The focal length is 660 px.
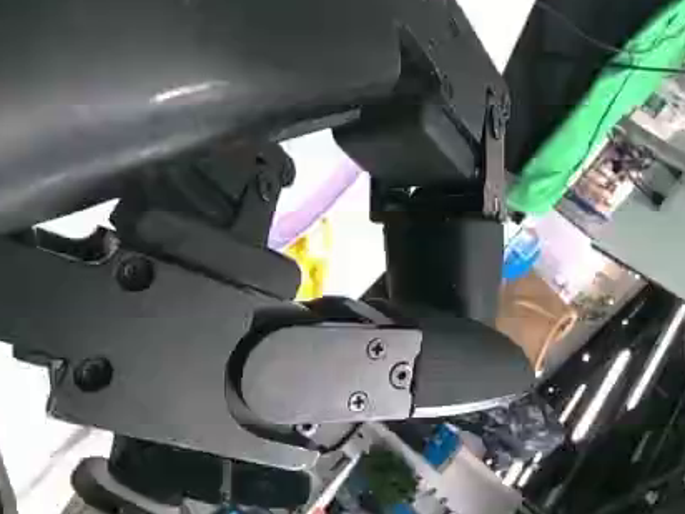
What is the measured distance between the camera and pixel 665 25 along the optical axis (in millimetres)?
798

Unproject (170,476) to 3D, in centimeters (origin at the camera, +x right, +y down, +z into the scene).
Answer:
(-9.3, 12.0, 36.4)

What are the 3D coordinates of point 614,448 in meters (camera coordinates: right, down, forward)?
(1.973, 1.399, 4.562)

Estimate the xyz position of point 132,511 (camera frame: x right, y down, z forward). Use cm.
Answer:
(-11.7, 14.4, 37.7)

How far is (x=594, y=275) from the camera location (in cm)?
536.0

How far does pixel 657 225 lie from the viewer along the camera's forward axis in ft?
4.429

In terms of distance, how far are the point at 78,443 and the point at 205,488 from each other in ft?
0.364

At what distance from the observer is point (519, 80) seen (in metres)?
0.935

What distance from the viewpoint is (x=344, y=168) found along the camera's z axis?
1.424 feet

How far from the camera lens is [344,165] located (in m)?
0.433

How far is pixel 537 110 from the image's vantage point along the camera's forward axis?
0.953 m

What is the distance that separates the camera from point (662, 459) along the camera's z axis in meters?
4.059

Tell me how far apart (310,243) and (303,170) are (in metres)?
0.083

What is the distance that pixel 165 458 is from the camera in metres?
0.360

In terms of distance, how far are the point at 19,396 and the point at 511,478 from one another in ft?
18.118
